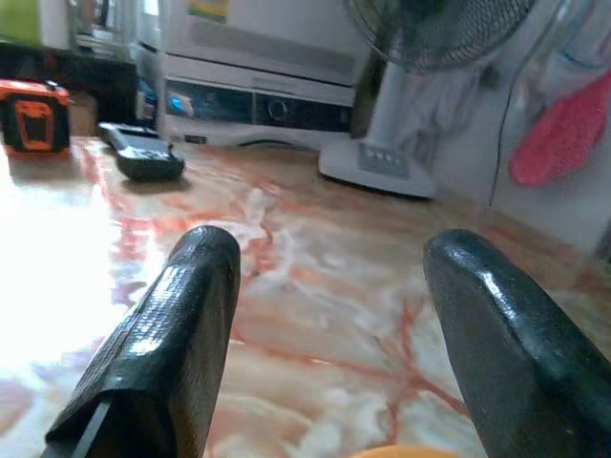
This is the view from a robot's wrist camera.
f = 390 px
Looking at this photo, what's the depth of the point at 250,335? 30 centimeters
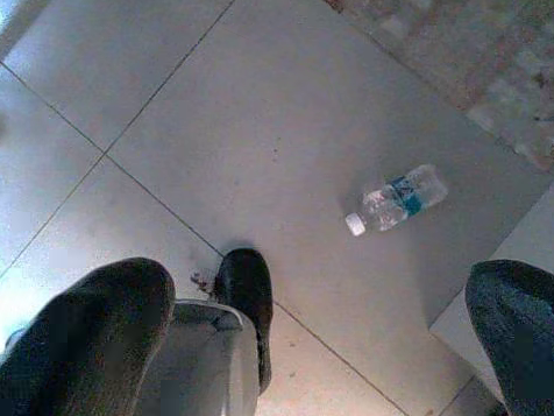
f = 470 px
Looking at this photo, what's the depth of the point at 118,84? 65 centimeters
